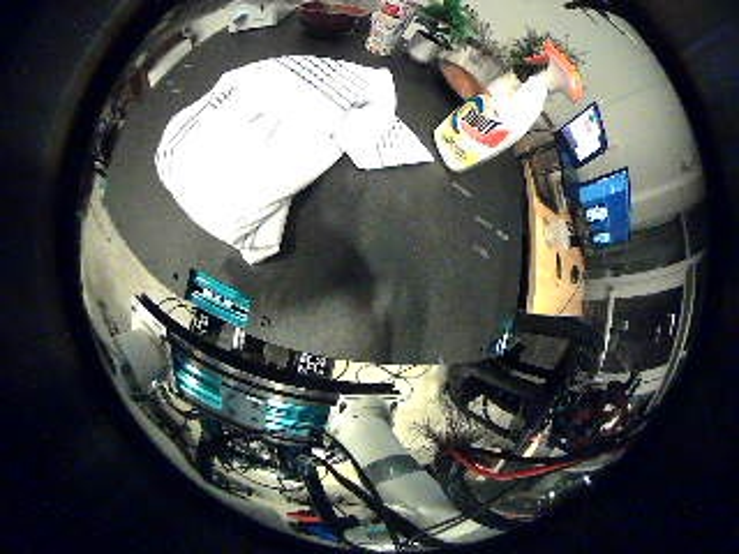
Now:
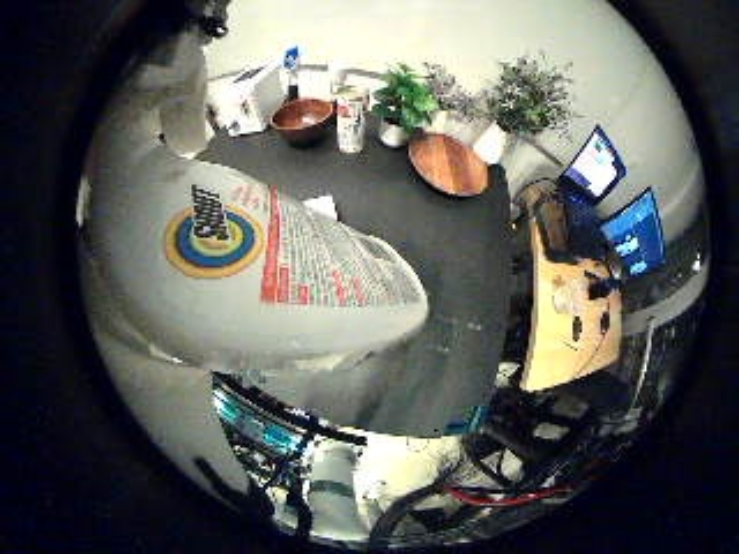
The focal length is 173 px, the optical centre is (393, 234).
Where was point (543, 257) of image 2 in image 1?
[536, 197]
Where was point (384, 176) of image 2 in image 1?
[415, 81]
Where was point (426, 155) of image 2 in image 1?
[458, 78]
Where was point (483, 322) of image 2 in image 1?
[509, 232]
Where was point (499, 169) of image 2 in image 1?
hidden
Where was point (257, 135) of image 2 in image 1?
[268, 28]
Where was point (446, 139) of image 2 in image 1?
[466, 72]
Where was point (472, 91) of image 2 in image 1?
[495, 41]
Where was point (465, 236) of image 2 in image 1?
hidden
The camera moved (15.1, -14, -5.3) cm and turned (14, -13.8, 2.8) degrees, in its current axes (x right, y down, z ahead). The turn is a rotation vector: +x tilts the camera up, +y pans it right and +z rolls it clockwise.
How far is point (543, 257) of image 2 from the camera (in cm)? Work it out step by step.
In image 1: (536, 197)
Lens distortion: too large to triangulate
Estimated depth ≈ 47.3 cm
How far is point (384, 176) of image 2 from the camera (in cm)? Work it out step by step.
In image 1: (415, 81)
Lens distortion: too large to triangulate
Estimated depth ≈ 45.3 cm
